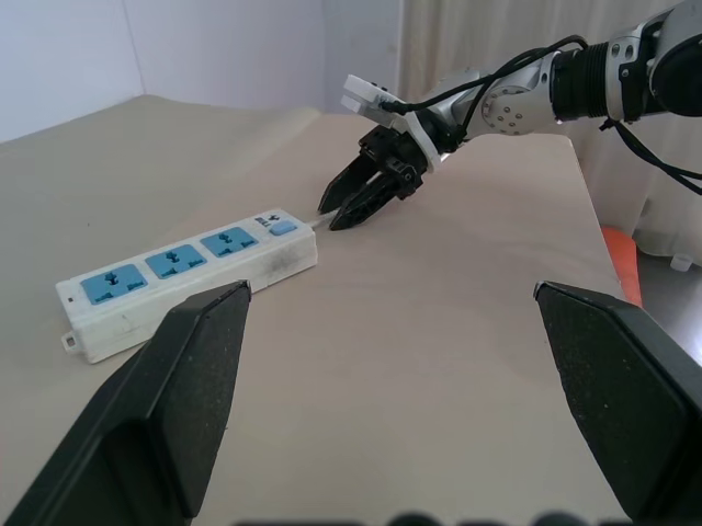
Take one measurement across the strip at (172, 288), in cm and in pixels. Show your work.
Actual size ≈ 17.3 cm
Edge pixels: (70, 324), (315, 240)
Size in the image = √((315 - 70)² + (324 - 240)²) = 259 px
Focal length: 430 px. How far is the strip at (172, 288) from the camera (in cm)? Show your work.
Depth = focal length · actual size / size in the image = 430 · 17.3 / 259 = 28.7 cm
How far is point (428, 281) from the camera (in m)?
0.336
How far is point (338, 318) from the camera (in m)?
0.302
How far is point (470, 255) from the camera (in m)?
0.367
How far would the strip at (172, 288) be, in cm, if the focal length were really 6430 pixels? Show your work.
Depth = focal length · actual size / size in the image = 6430 · 17.3 / 259 = 429.5 cm
